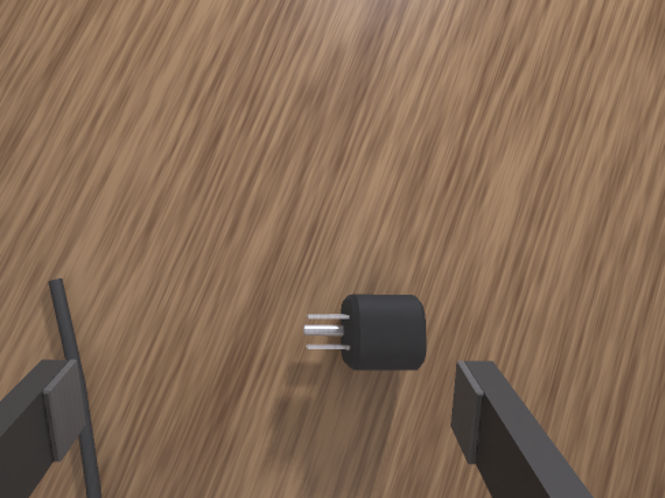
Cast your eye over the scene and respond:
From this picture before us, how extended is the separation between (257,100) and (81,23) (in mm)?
93

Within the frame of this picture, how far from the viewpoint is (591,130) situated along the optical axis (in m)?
0.265

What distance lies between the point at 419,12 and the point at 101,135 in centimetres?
17.4

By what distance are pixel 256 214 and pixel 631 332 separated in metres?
0.195

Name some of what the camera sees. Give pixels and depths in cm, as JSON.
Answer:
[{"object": "plug", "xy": [377, 332], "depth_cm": 19.9}]

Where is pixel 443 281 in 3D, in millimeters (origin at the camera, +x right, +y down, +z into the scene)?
(53, 16, 240)

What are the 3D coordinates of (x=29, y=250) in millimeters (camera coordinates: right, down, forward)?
(-137, 1, 207)

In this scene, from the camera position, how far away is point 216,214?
224mm

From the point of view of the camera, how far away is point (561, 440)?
0.241 m

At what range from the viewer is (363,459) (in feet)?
0.733

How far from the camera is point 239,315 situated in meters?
0.221

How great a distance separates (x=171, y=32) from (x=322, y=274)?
0.141 metres

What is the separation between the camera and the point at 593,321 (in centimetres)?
25.1

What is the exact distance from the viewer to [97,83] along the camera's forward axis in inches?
8.71

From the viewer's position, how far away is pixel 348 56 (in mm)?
246
